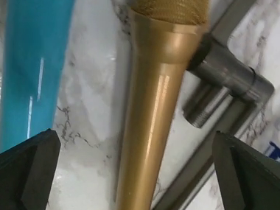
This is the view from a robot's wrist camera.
Q1. Relative to my fingertips, how far to the side is the black bracket at pixel 234,80? No need to be exact.
A1. right by 3in

Q2. The gold microphone at pixel 158,99 closer than 3in to the fingertips? Yes or no?
A2. yes

